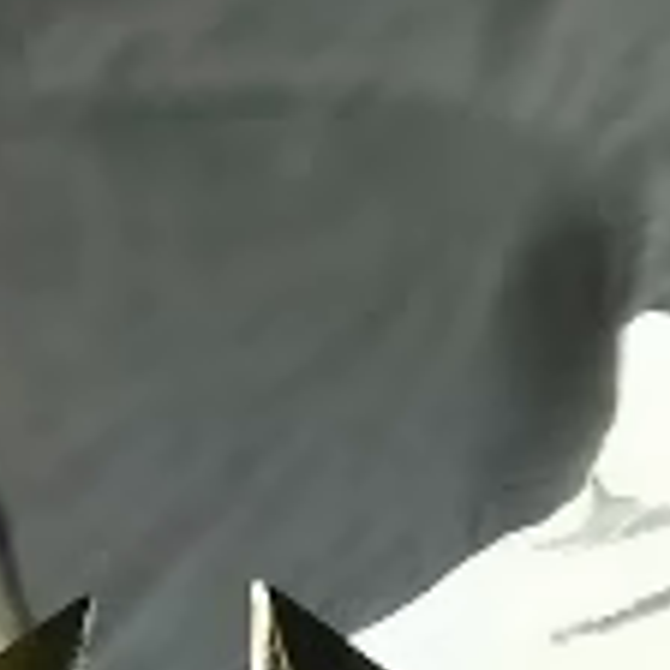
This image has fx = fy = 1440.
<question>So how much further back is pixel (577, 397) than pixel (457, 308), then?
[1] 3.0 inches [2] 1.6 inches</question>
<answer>[1] 3.0 inches</answer>
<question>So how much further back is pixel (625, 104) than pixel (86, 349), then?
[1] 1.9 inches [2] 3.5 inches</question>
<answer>[2] 3.5 inches</answer>
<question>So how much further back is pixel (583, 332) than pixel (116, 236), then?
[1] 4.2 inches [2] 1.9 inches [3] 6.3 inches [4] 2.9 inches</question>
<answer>[3] 6.3 inches</answer>
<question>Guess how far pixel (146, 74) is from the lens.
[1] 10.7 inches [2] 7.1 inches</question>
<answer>[1] 10.7 inches</answer>
